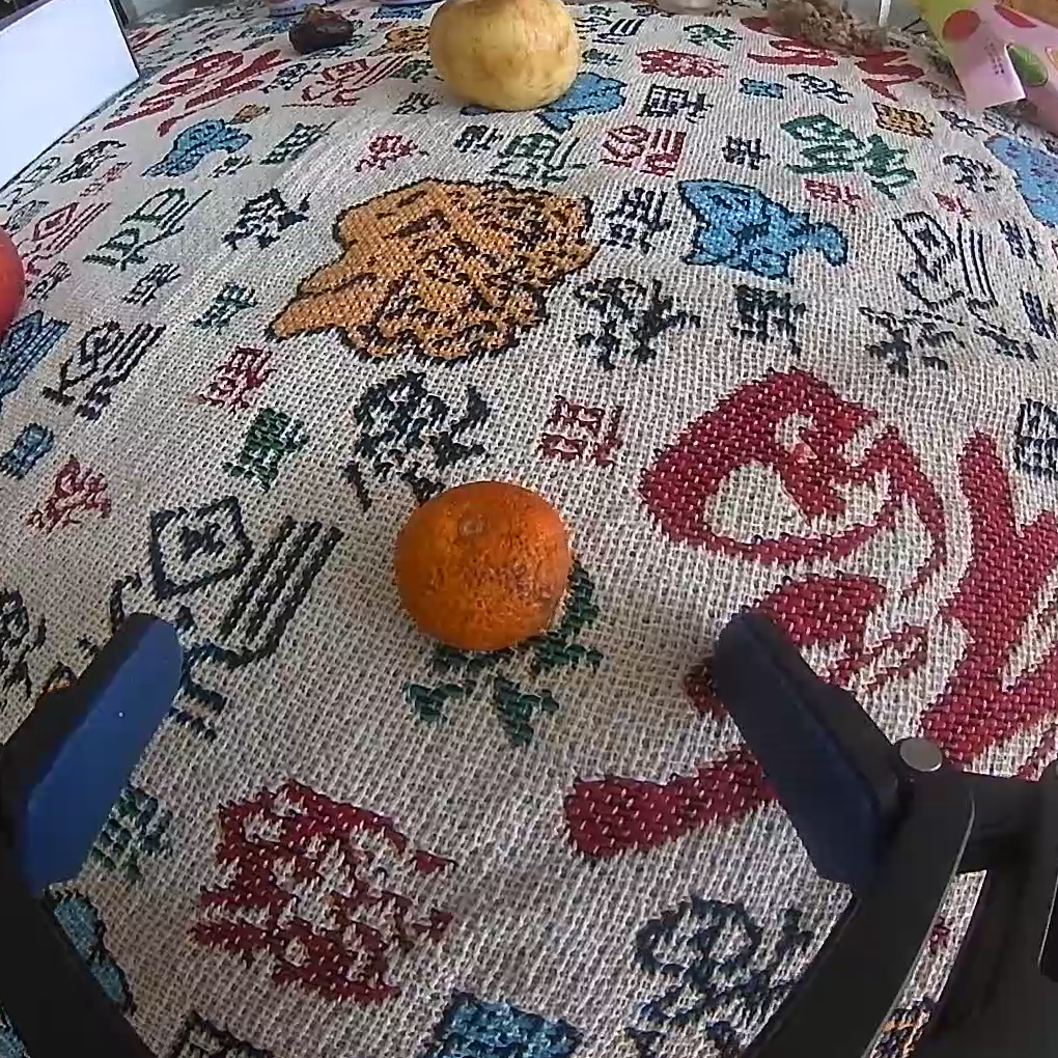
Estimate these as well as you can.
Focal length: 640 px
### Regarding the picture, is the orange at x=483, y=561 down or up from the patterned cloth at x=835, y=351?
down

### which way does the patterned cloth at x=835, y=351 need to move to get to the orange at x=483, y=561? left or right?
left

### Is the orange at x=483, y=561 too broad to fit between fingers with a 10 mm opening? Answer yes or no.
yes

